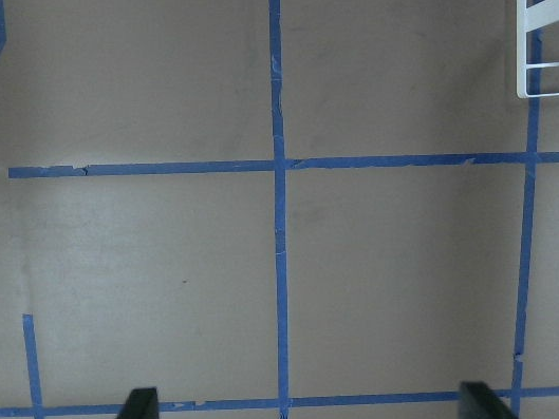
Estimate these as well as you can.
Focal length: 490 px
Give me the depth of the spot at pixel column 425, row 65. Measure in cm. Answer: The distance from the camera to the spot at pixel column 425, row 65 is 45.1 cm.
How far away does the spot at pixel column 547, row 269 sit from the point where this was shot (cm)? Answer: The distance from the camera to the spot at pixel column 547, row 269 is 48.5 cm.
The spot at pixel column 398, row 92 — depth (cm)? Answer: The z-distance from the camera to the spot at pixel column 398, row 92 is 45.4 cm.
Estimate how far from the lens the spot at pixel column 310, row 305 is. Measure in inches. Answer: Relative to the camera, the spot at pixel column 310, row 305 sits at a depth of 18.9 in.
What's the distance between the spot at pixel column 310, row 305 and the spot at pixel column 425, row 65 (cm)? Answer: As the crow flies, the spot at pixel column 310, row 305 to the spot at pixel column 425, row 65 is 25.1 cm.
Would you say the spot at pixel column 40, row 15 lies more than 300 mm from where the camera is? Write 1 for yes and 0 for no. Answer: 1
